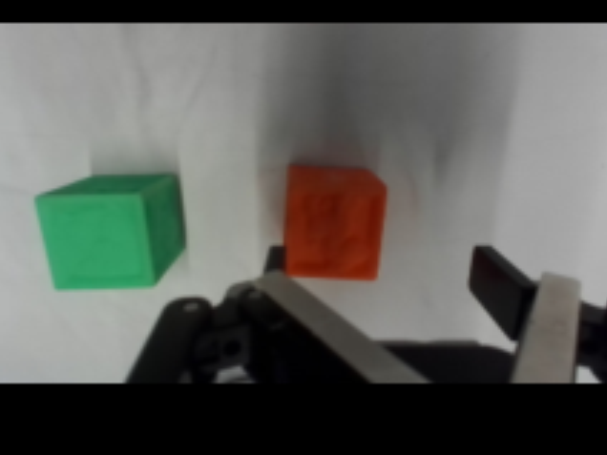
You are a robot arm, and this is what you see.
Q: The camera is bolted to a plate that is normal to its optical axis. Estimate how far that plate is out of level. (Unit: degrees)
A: 18 degrees
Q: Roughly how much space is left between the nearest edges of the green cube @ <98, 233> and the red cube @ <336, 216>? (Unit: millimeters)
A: 70 millimetres
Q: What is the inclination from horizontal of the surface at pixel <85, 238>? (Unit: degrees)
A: 2 degrees
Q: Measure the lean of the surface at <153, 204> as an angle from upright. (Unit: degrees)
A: 3 degrees
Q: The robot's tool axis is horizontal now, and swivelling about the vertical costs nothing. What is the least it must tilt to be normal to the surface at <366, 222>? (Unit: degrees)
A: 85 degrees
